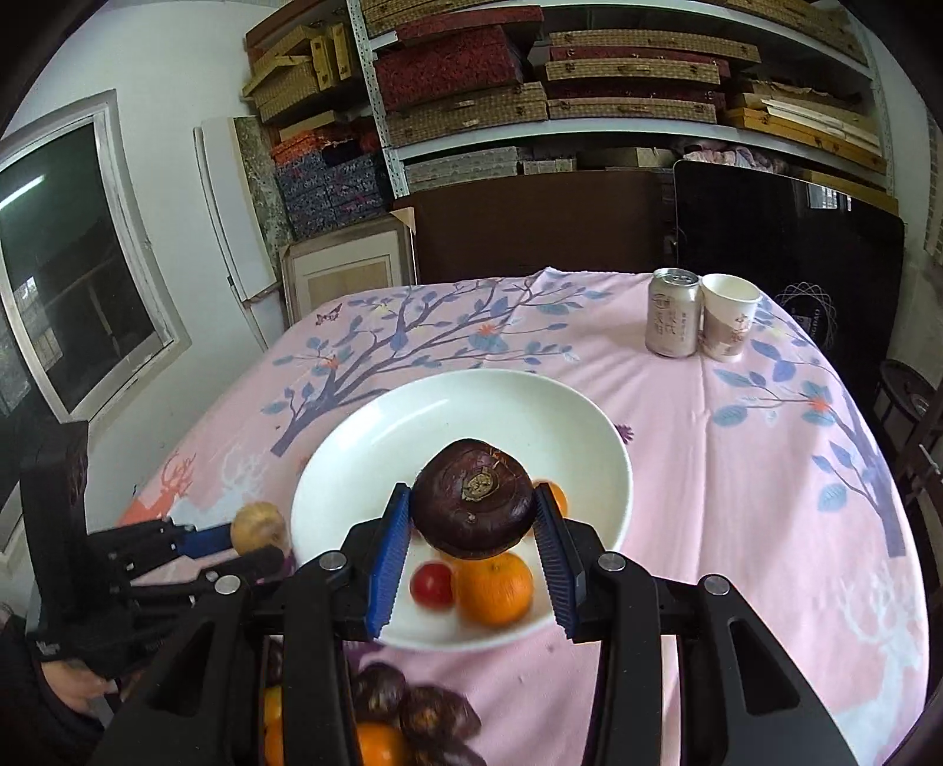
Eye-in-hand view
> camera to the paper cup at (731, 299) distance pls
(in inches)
The paper cup at (731, 299) sits about 11.3 in away.
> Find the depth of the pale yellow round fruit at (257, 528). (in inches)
Estimated at 6.8 in.
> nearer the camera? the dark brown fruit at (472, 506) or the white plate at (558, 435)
The dark brown fruit sits closer.
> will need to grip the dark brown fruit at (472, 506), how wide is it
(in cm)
3.9 cm
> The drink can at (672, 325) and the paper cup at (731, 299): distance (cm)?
7.5 cm or so.
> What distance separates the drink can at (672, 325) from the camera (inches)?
I'd estimate 13.5 in.
